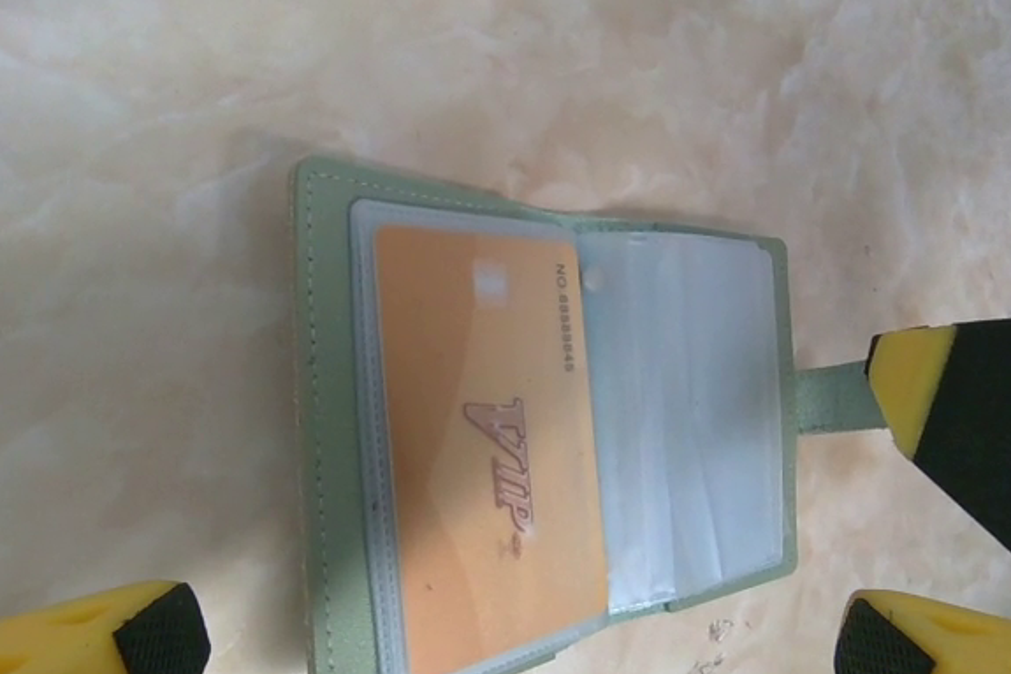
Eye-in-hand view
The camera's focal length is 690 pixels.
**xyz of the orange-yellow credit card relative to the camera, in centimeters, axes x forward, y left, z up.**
(13.8, 0.5, -1.6)

